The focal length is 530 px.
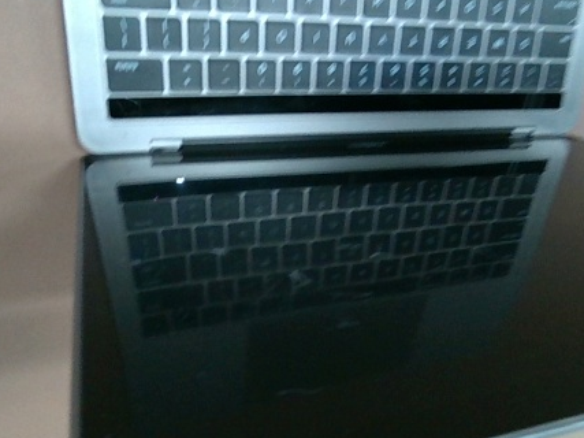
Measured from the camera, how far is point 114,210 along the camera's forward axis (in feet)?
0.66

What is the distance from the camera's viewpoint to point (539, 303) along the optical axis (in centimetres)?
15.1

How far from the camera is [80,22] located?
9.24 inches

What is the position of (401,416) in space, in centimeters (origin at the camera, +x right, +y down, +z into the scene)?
(2.2, 4.0, 10.6)

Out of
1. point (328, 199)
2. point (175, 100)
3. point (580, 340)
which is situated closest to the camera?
point (580, 340)

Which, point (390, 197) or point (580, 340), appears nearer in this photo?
point (580, 340)

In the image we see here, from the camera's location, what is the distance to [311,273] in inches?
6.37

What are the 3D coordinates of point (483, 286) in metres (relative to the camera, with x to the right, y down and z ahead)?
(0.057, 0.020, 0.159)

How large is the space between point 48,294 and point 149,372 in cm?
19.0

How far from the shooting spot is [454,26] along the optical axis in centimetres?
30.0

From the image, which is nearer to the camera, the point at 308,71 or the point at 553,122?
the point at 308,71

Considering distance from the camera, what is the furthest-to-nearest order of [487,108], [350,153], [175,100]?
[487,108]
[350,153]
[175,100]

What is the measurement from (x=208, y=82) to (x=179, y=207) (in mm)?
85

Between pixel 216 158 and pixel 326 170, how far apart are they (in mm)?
56

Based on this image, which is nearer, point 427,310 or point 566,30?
point 427,310

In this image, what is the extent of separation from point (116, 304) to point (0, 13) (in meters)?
0.16

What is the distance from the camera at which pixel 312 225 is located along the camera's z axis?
0.645 feet

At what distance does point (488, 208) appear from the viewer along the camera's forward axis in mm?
221

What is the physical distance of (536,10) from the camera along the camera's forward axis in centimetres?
31.4

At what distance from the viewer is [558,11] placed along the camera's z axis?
0.32 meters

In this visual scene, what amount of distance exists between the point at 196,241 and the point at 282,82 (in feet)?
0.42

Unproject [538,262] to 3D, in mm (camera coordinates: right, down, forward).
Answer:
(81, 14, 176)

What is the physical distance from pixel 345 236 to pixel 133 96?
132 millimetres
